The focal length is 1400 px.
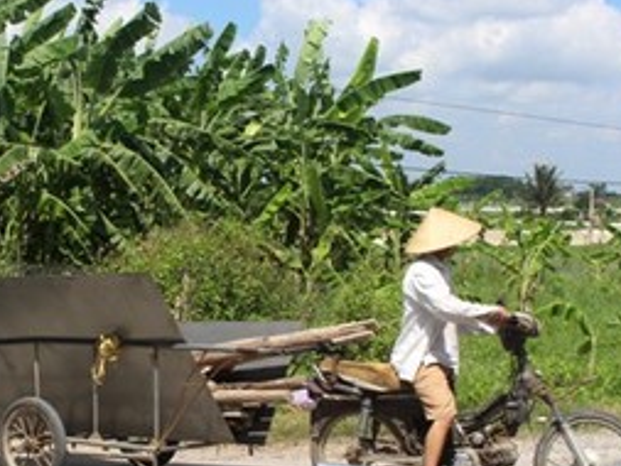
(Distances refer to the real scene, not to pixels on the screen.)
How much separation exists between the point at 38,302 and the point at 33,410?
2.43 feet

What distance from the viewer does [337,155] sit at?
1898 cm

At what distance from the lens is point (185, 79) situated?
19.5 meters

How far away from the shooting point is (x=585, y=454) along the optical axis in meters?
8.01

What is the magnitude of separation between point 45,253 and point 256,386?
9435 mm

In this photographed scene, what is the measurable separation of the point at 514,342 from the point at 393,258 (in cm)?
1074

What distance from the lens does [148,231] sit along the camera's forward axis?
1678cm

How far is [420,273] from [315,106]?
11.8 m

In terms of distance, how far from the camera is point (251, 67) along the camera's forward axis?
21.2 meters

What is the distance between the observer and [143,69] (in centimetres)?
1739

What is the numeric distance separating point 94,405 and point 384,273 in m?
8.23

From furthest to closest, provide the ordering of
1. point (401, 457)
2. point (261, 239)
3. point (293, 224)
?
point (293, 224) > point (261, 239) > point (401, 457)

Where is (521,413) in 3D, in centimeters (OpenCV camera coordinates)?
(121, 104, 816)

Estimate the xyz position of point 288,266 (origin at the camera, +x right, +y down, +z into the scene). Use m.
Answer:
(-0.25, 0.37, 15.63)

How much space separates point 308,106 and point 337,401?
1131 centimetres

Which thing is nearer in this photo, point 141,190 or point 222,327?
point 222,327

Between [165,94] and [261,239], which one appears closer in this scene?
[261,239]

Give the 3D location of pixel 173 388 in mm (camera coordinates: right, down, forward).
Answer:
(-844, 956, 8562)

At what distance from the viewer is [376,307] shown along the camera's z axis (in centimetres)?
1389

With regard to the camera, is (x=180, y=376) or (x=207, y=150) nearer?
(x=180, y=376)

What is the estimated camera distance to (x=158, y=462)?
8.91 meters

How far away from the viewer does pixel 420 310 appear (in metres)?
8.16

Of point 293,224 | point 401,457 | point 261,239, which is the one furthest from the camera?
point 293,224
